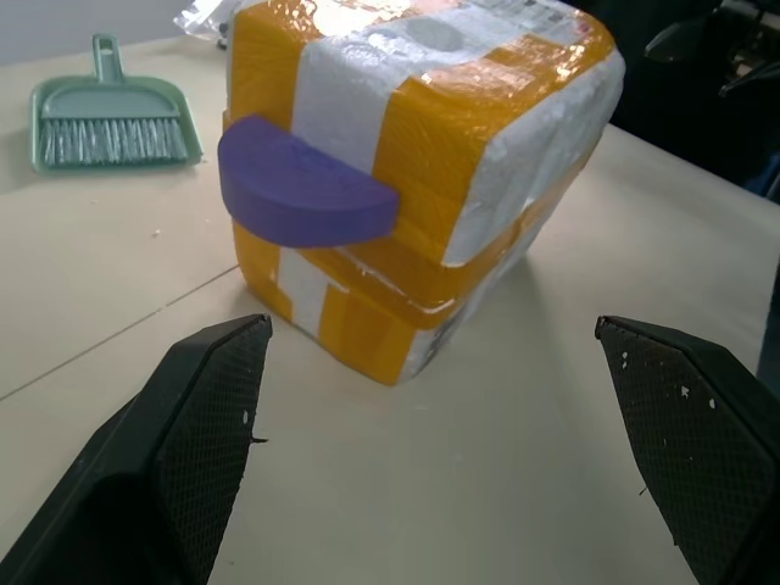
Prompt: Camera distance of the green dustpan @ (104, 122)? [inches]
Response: Close to 16.4 in.

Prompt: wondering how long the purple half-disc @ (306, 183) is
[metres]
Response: Somewhere around 0.078 m.

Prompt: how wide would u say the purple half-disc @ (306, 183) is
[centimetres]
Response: Approximately 4.7 cm.

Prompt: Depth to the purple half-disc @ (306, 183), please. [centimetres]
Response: I'd say 20.7 cm.

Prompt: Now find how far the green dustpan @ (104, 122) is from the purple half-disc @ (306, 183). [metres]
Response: I get 0.317 m.

